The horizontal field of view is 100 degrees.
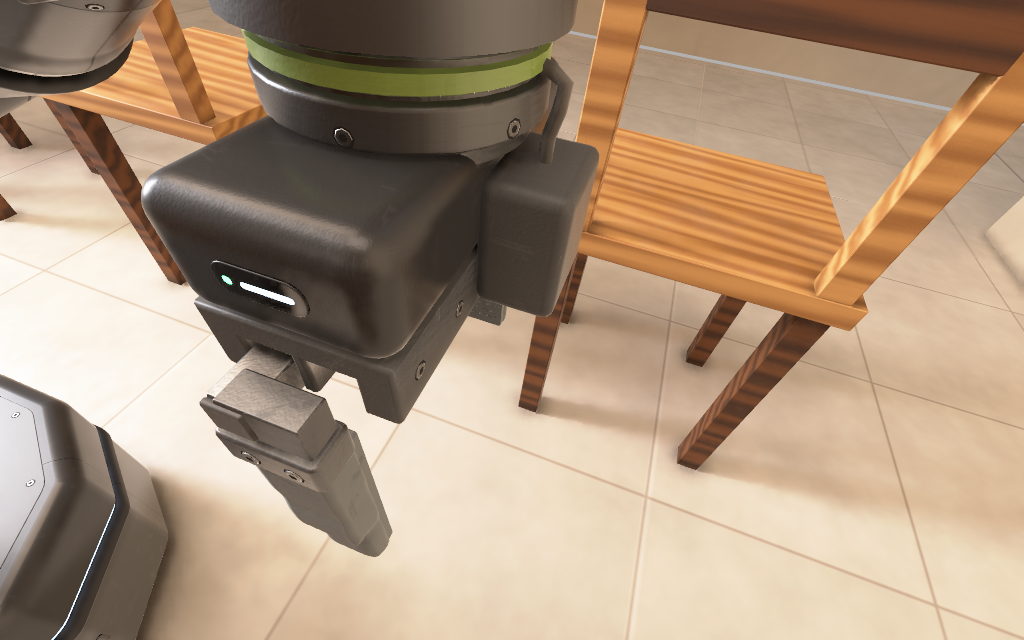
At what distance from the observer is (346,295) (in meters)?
0.068

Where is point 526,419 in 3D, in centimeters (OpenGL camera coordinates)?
(3.0, -20.9, -91.2)

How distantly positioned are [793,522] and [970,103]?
736mm

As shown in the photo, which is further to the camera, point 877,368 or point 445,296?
point 877,368

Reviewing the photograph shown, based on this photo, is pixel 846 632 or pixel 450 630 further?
pixel 846 632

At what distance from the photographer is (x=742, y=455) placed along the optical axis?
2.960ft

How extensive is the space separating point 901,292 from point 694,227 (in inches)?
47.69

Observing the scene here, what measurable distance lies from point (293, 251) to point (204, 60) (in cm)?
107.2

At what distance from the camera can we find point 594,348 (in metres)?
1.065

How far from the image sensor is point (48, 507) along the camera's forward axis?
0.486 metres

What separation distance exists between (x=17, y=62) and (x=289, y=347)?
16.2cm

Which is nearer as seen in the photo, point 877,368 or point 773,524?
point 773,524

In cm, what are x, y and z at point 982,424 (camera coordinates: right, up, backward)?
(110.4, -24.5, -101.7)

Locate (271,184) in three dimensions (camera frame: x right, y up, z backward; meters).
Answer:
(-0.039, 0.022, -0.071)

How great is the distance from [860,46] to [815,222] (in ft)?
1.085

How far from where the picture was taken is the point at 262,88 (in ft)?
0.265

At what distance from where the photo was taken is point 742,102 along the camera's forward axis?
7.885 ft

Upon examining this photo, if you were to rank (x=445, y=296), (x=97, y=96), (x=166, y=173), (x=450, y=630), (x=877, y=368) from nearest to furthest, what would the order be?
(x=166, y=173) → (x=445, y=296) → (x=450, y=630) → (x=97, y=96) → (x=877, y=368)

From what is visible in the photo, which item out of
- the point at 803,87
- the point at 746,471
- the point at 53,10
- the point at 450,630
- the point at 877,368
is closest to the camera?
the point at 53,10

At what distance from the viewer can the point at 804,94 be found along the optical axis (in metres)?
2.607

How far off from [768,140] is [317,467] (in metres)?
2.509

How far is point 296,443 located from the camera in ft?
0.277

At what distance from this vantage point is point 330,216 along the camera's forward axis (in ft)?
0.218
